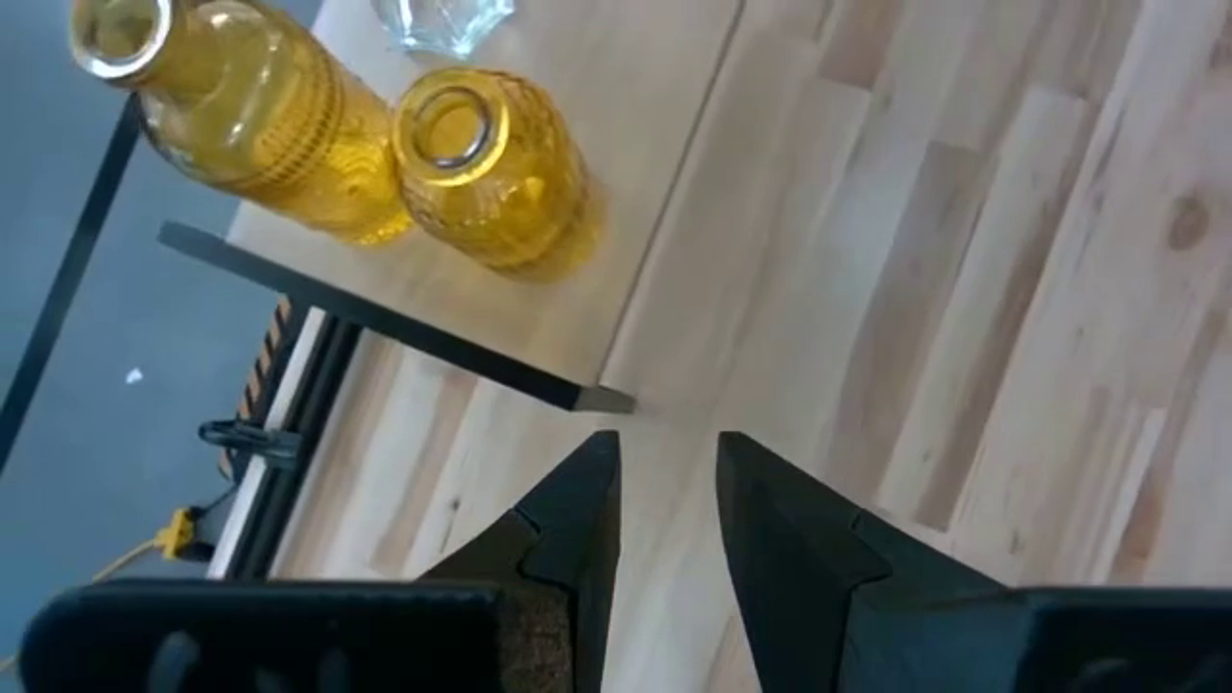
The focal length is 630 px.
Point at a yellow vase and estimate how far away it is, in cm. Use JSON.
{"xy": [503, 195], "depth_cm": 19.3}
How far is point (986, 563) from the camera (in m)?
0.368
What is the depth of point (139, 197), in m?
1.484
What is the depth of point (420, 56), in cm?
29.4
